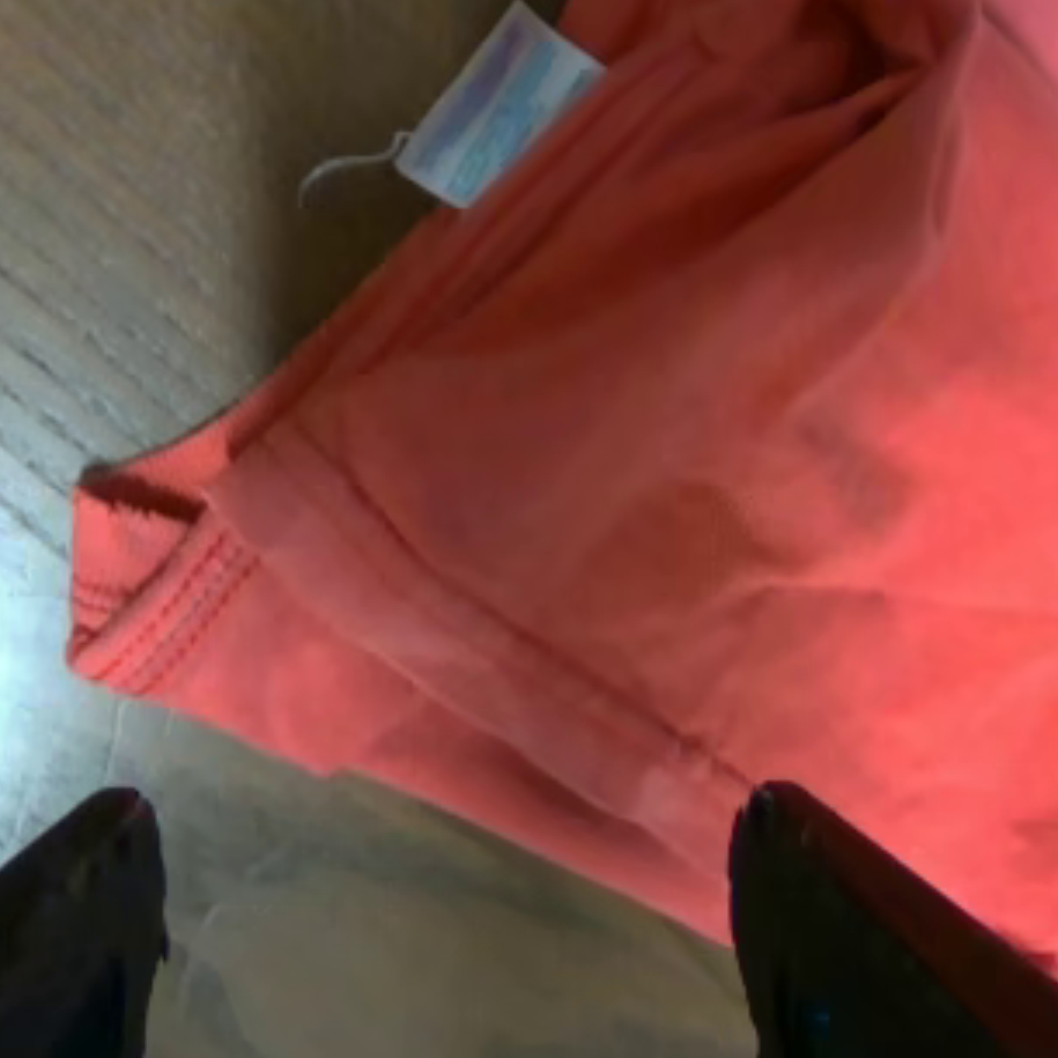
### Actual length of the small white label at (529, 74), please.
About 3.3 centimeters.

### I'm about to grab the small white label at (529, 74). How wide is it?
About 1.5 centimeters.

### What's the straight distance from the small white label at (529, 74) over to the orange-red T-shirt at (775, 473)?
About 7.8 centimeters.

